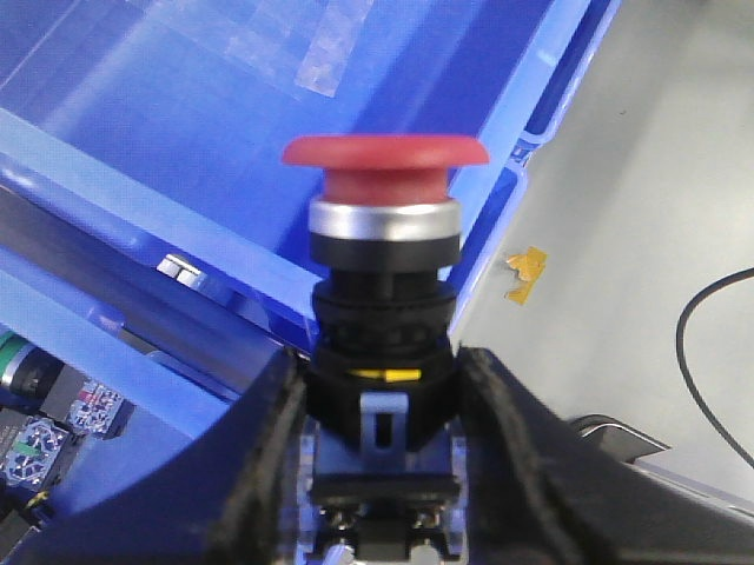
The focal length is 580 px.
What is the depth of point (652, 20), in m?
1.417
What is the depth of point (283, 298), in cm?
20.9
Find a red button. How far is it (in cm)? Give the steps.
Position in the image: (370, 170)
Edge pixels: (385, 135), (385, 205)
Apparent span = 205 - 135 = 70 px
Actual span ≈ 1.1 cm
Depth = focal length · actual span / apparent span = 580 · 1.1 / 70 = 9.1 cm
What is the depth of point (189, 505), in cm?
6.2
